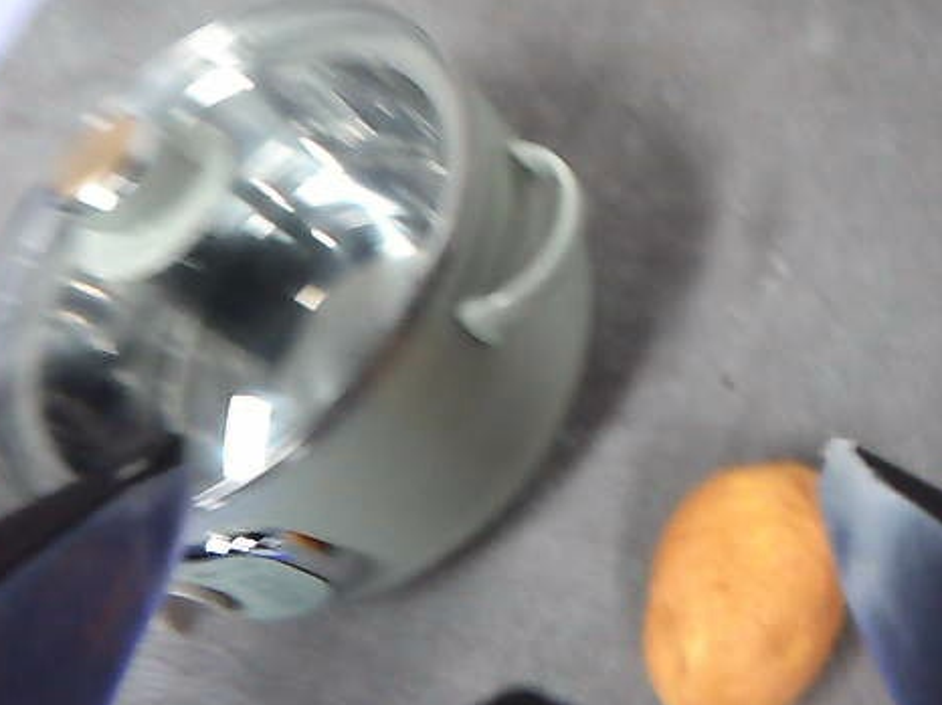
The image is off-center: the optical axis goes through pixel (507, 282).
- From the spot where the gripper fingertips meet, where is the potato? I want three numbers in inches, along the camera axes x right, y down, z forward.
= (2.9, 2.8, 5.8)
